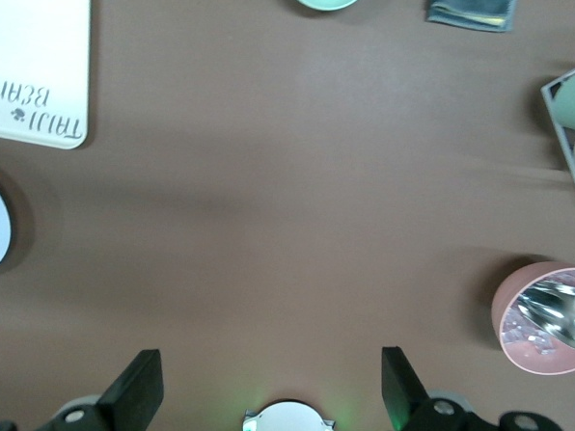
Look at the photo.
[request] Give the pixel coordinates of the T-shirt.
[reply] No T-shirt in this image.
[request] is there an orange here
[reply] No.
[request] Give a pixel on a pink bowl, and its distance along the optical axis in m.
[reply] x=547, y=358, 0.63 m
